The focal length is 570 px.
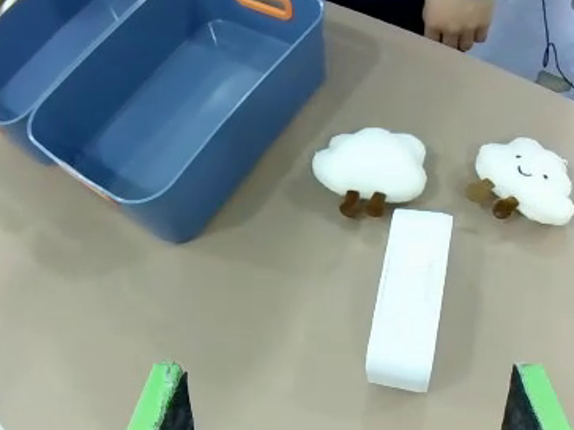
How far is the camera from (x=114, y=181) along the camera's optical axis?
22.72 inches

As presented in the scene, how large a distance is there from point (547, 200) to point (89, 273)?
1.429ft

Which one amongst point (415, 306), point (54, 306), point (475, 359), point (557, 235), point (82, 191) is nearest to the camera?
point (415, 306)

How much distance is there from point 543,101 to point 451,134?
0.364 feet

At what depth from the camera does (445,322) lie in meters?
0.46

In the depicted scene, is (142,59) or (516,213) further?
(142,59)

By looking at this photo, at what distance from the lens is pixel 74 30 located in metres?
0.72

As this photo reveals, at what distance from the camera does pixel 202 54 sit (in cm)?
65.1

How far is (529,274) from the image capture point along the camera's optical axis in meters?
0.46

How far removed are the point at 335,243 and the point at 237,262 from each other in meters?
0.09

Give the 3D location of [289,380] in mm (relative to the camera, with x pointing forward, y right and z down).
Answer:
(460, 1, 137)

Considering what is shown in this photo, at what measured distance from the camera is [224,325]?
1.619 feet

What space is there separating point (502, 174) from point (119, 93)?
41.6 centimetres

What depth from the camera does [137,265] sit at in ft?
1.77

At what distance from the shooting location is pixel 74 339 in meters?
0.51

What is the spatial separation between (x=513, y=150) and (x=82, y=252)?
429 mm

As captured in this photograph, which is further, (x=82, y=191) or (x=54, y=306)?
(x=82, y=191)

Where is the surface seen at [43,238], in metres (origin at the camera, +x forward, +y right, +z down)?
(0.576, -0.262, 0.024)

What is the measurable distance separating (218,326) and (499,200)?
0.882 feet

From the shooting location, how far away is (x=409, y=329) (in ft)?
1.29

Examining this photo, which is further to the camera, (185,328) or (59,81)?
(59,81)

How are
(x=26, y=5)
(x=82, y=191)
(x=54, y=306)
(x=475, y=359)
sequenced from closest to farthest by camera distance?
(x=475, y=359), (x=54, y=306), (x=82, y=191), (x=26, y=5)

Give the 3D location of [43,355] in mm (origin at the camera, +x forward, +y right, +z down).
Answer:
(512, -239, 134)
